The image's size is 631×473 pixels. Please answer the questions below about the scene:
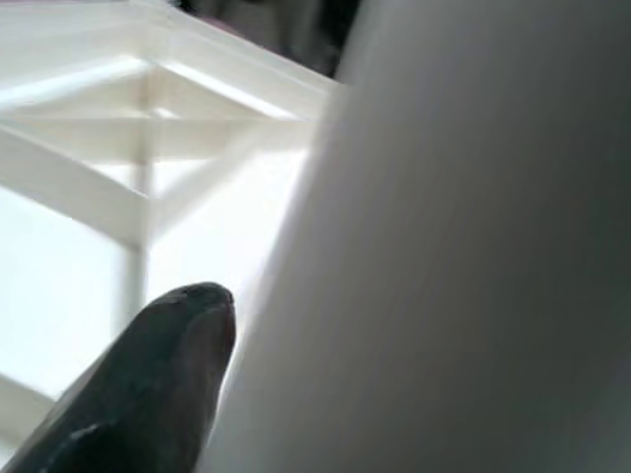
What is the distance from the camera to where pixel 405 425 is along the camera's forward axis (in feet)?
0.203

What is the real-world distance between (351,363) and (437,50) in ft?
0.146

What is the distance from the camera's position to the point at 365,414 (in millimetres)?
65

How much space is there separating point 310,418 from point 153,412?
0.85 inches

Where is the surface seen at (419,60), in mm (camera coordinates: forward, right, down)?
(69, 15, -25)

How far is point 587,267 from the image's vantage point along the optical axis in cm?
5.0

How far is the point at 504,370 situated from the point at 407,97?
0.040m

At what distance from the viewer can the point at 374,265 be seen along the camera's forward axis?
6.6 centimetres

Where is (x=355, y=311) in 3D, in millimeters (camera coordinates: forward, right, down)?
(66, 6, 10)

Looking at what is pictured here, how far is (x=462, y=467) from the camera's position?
6.0 centimetres

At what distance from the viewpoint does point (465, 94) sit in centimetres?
6.1

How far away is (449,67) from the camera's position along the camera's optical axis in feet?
0.208

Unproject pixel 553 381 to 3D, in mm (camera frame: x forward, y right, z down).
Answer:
(55, 28, 17)

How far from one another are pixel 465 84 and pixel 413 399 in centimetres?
4.1

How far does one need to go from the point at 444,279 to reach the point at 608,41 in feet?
0.101

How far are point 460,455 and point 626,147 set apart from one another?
0.041m

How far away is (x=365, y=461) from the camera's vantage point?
65 mm

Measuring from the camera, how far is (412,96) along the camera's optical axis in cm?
6.9
